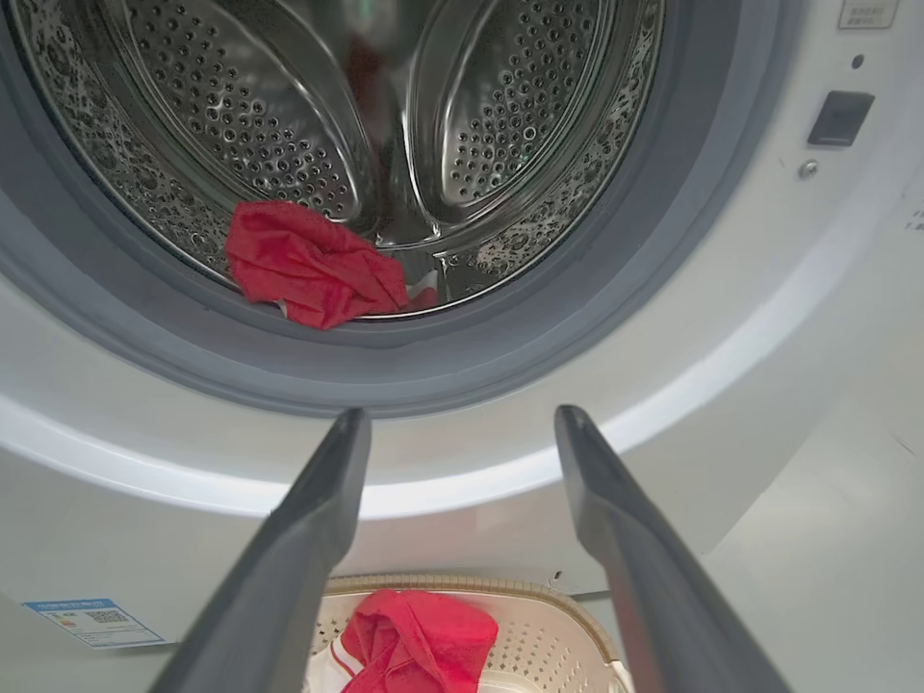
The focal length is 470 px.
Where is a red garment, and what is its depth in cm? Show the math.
Pixel: (419, 636)
Endpoints: (341, 641), (494, 641)
Apparent size = 494 - 341 = 153 px
True size ≈ 11.3 cm
Distance = focal length × true size / apparent size = 470 × 11.3 / 153 = 34.7 cm
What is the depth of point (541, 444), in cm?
26.8
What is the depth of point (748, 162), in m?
0.19
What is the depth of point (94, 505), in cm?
24.6
